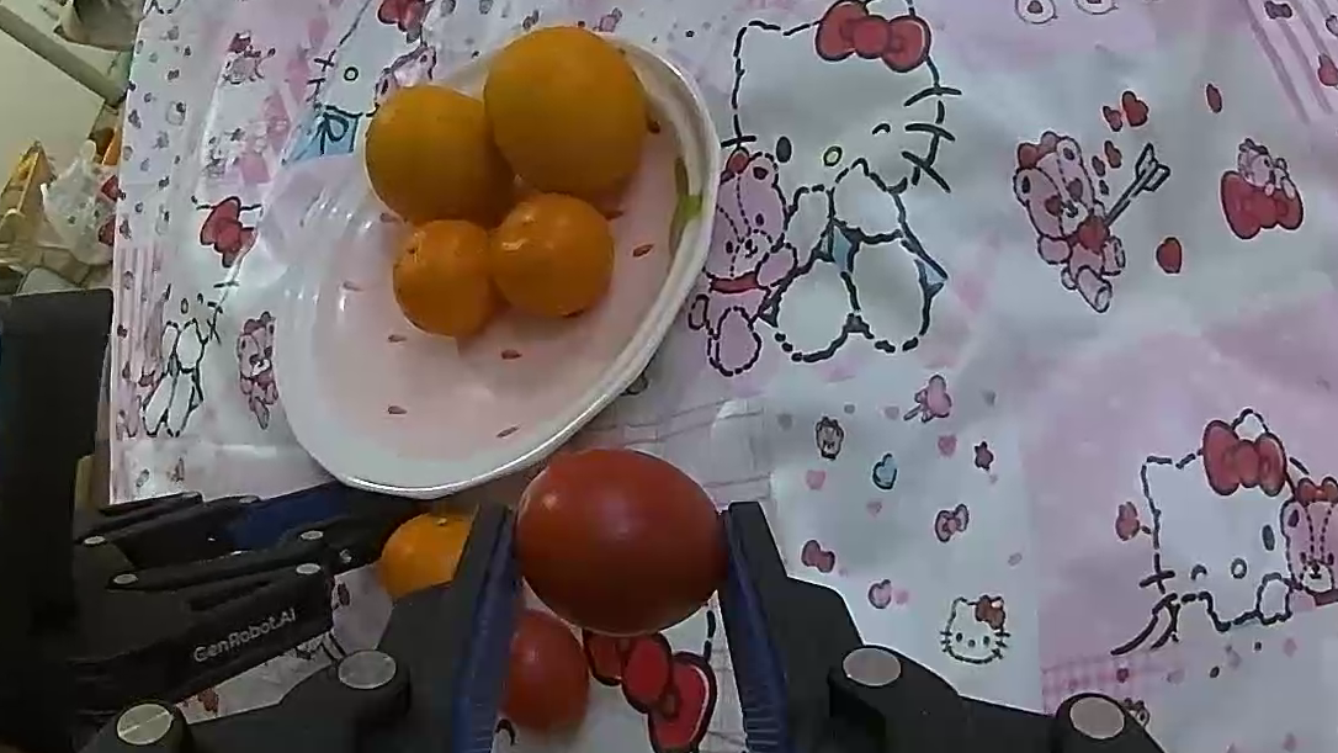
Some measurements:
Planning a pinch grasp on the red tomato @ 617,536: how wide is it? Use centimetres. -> 2.9 centimetres, roughly.
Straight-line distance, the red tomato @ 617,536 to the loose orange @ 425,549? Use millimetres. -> Straight line: 132 millimetres.
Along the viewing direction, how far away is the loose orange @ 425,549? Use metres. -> Somewhere near 0.215 metres.
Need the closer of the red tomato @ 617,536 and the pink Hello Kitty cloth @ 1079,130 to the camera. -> The red tomato is nearer.
